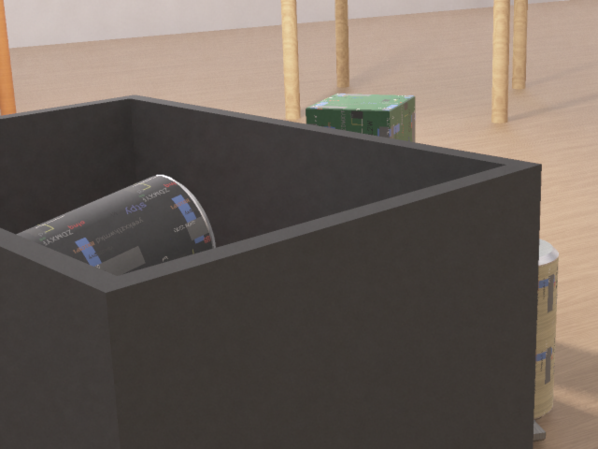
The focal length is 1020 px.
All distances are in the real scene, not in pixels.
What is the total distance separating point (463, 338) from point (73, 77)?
219.3cm

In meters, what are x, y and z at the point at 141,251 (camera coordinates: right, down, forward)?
(-0.080, 0.014, 0.520)

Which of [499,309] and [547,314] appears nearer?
[499,309]

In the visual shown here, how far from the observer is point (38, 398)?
424 mm

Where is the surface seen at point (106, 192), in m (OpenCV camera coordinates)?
(-0.148, -0.025, 0.784)

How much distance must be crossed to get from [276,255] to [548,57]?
2318 mm

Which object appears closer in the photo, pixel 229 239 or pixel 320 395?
pixel 320 395

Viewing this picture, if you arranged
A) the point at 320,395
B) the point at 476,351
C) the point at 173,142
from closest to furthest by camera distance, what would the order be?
the point at 320,395
the point at 476,351
the point at 173,142

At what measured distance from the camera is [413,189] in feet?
1.90

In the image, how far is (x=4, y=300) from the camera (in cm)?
42.9

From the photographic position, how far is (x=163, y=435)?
39.1cm

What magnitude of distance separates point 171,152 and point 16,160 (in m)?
0.11

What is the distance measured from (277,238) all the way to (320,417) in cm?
8.7

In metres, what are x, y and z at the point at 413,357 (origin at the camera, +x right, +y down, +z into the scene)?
(0.054, 0.063, 0.485)

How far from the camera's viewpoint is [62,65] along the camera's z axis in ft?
9.22

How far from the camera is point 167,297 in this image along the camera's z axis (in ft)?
1.25

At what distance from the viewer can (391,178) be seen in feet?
1.94

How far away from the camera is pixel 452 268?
0.49 metres

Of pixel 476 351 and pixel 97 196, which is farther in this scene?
pixel 97 196

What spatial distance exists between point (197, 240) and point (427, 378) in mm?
141

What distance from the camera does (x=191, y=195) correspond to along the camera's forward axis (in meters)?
0.55

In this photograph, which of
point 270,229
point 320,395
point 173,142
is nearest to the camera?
point 320,395

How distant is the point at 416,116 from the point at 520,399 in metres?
1.36
